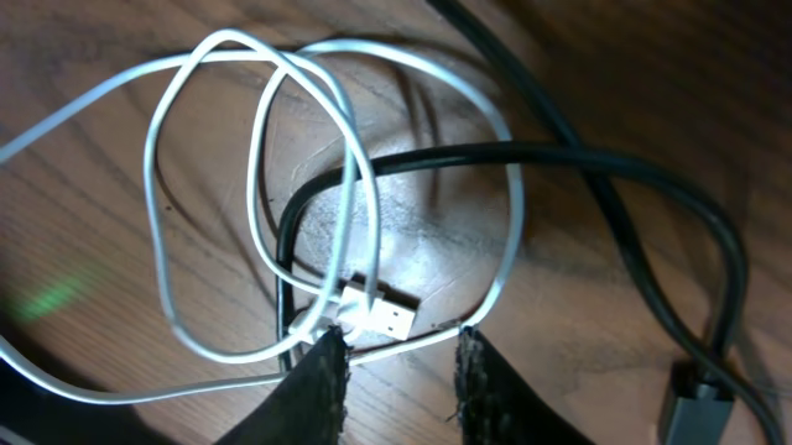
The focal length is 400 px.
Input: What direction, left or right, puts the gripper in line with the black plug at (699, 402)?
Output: Right
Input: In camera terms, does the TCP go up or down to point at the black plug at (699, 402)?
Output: Down
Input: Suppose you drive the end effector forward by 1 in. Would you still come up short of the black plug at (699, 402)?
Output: Nope
